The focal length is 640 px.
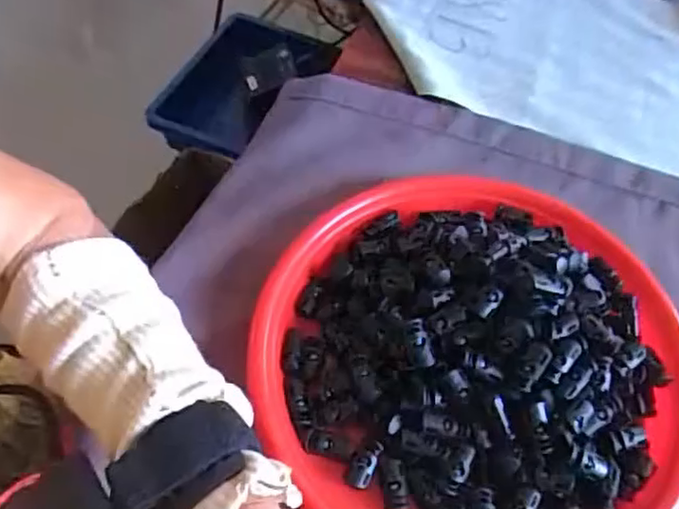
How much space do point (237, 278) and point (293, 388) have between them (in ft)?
0.30

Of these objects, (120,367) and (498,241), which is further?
(498,241)

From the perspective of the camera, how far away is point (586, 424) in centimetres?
33.4

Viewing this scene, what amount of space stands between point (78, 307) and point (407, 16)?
1.361ft

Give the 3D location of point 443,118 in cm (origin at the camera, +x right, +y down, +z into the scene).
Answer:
(8.2, -10.5, 49.4)

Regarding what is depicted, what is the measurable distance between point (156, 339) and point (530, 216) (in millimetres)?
263

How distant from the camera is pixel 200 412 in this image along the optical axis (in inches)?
10.06

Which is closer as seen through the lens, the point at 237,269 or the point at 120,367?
the point at 120,367

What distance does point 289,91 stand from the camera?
1.688 feet

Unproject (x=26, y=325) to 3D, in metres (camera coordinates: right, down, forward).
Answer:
(-0.134, 0.031, 0.280)

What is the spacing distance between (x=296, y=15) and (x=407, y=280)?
77.0 centimetres

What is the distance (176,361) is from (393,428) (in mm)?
133

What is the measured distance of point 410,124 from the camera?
1.614 ft

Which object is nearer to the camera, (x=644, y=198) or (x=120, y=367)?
(x=120, y=367)

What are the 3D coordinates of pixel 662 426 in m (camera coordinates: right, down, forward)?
(0.186, 0.100, 0.355)

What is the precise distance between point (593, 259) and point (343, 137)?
7.99 inches

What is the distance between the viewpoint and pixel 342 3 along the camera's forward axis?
97.4 cm

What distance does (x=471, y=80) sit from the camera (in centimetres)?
53.2

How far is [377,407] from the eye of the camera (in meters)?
0.35

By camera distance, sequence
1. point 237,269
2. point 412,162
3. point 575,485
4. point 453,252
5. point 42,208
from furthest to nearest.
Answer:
point 412,162 → point 237,269 → point 453,252 → point 575,485 → point 42,208

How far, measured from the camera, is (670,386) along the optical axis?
364 millimetres

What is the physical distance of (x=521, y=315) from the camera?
1.162 feet

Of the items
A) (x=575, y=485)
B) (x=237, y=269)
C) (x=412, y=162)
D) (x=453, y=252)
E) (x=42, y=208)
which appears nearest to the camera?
(x=42, y=208)
